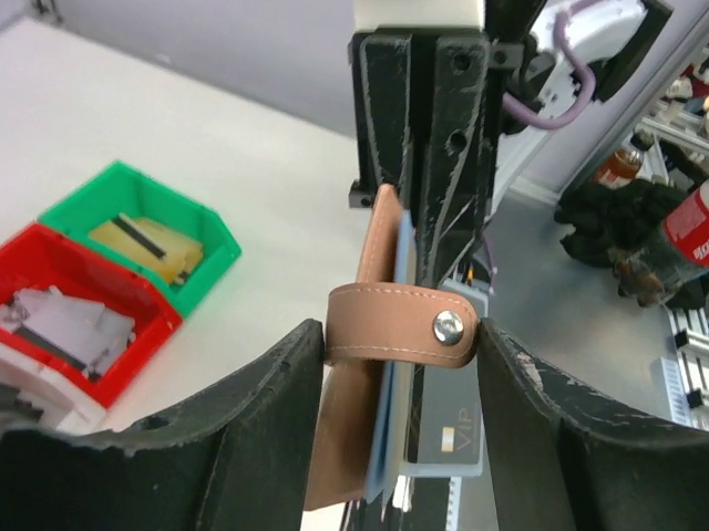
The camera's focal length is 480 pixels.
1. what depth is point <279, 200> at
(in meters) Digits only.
0.749
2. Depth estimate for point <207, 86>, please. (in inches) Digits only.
33.8
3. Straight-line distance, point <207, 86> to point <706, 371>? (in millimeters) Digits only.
989
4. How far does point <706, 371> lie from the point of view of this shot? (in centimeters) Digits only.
75.3
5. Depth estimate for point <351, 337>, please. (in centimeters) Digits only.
13.3
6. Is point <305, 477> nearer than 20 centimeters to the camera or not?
Yes
